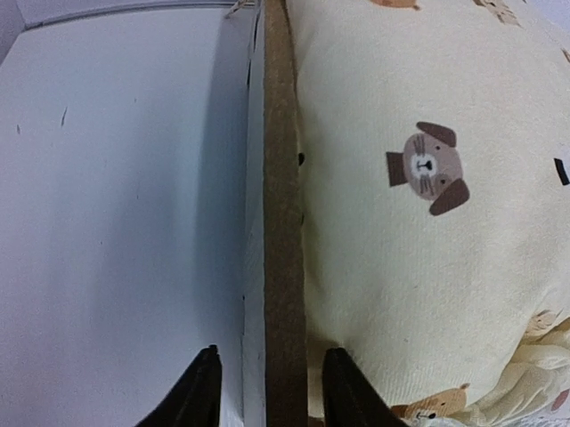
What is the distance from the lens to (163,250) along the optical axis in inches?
9.13

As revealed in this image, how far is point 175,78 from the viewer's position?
29.7cm

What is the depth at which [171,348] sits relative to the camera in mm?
205

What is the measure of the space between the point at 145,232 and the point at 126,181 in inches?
2.05

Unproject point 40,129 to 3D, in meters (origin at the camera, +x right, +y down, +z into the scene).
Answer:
(-0.254, -0.086, 0.251)

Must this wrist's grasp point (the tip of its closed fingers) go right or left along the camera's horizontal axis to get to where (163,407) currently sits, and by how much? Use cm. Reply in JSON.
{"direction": "left", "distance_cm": 2.7}

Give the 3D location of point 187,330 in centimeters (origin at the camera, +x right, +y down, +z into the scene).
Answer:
(-6.8, 9.3, 21.3)

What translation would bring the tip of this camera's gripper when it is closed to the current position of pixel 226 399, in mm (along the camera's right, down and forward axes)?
(-37, 93, 104)

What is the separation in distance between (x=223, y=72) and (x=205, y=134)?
0.288ft

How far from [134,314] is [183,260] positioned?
2.35 inches

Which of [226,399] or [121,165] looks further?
[121,165]

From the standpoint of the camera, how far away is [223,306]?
0.735ft

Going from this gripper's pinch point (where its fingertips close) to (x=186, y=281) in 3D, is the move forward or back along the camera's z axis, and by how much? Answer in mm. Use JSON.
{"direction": "forward", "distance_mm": 133}

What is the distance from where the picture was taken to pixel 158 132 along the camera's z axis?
0.270 metres

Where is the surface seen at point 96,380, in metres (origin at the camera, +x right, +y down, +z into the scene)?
(-0.141, 0.135, 0.184)

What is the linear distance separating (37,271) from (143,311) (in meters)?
0.108

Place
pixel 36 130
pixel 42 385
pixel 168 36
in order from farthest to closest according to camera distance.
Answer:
1. pixel 168 36
2. pixel 36 130
3. pixel 42 385

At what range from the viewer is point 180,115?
0.280 meters

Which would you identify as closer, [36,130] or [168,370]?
[168,370]

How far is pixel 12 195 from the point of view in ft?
0.728

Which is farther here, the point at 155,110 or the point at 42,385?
the point at 155,110

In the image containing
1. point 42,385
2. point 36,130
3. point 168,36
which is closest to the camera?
point 42,385

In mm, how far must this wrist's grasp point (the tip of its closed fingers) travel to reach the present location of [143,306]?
160

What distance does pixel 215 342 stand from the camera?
213 millimetres

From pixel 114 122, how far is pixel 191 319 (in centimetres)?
20.4

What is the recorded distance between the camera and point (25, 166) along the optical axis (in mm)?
234

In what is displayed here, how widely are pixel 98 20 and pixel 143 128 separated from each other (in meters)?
0.233
